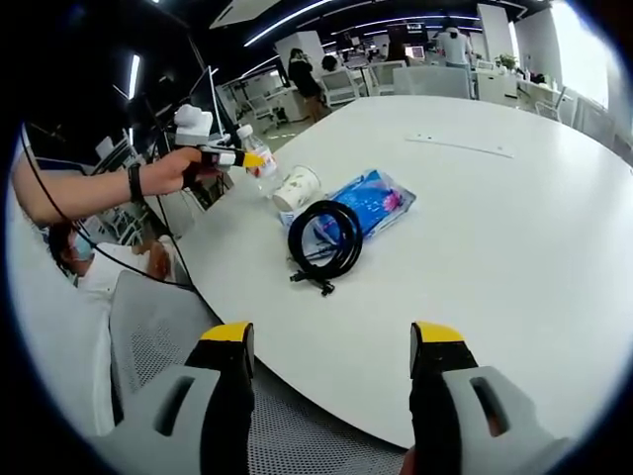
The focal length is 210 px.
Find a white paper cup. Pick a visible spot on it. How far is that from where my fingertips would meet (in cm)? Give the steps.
Where the fingertips would meet: pixel (343, 316), depth ≈ 12.8 cm
White paper cup: pixel (302, 183), depth ≈ 38.1 cm
Forward = object depth − fingertip depth = 38.1 − 12.8 = 25.3 cm
Right of the fingertips ≈ -5.6 cm
Down from the fingertips ≈ -14.5 cm
Total distance = √(forward² + right² + down²) = √(25.3² + (-5.6)² + (-14.5)²) = 29.7 cm
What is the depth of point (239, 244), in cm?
39.2
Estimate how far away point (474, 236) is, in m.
0.247
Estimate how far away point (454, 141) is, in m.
0.437
